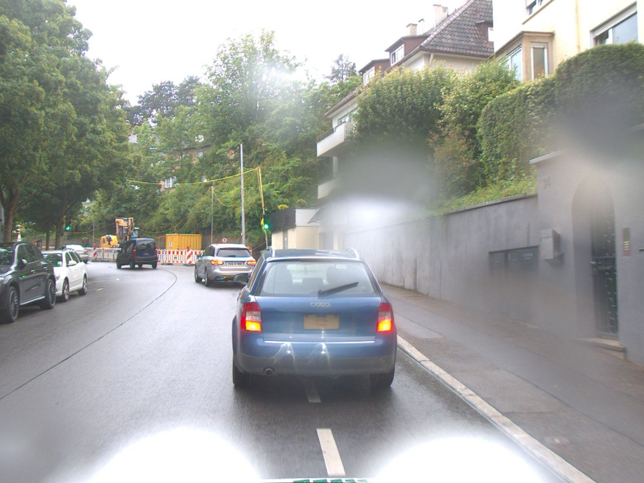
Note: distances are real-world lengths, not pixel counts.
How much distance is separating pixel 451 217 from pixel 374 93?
27.3 feet

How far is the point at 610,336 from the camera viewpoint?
8.99 m

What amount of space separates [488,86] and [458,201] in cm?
419

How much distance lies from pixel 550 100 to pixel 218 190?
4494cm

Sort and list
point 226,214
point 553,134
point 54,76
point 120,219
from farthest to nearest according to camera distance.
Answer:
point 120,219 → point 226,214 → point 54,76 → point 553,134

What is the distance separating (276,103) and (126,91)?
2275cm

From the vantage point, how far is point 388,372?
6054mm

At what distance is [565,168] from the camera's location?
9.60 metres

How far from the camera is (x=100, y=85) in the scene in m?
23.0

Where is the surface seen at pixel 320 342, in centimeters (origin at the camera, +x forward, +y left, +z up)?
(597, 1, -88)

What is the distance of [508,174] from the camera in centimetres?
1432

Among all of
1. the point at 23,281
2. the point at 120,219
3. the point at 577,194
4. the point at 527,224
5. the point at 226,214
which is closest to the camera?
the point at 577,194

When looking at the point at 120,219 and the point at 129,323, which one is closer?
the point at 129,323

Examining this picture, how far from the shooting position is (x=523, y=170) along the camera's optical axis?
1347cm

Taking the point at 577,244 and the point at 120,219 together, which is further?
the point at 120,219

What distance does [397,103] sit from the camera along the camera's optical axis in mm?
21141

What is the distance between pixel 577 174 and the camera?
9.28 m

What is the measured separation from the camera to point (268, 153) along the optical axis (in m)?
53.0

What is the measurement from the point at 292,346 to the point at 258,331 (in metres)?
0.38

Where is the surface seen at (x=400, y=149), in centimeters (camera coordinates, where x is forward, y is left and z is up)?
(2178, -263, 293)

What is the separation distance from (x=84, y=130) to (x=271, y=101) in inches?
1477

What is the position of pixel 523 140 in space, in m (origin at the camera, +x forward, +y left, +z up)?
(13.33, -4.11, 1.97)
